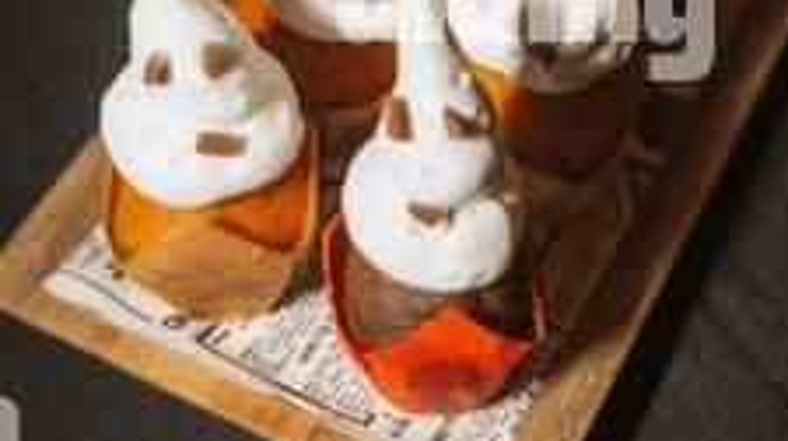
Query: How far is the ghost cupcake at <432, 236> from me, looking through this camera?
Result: 636 millimetres
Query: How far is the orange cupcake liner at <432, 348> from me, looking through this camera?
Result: 655 millimetres
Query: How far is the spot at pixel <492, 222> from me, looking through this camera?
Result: 637 millimetres
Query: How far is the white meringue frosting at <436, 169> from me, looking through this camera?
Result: 621 millimetres
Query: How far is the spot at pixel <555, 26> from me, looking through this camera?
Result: 673 millimetres
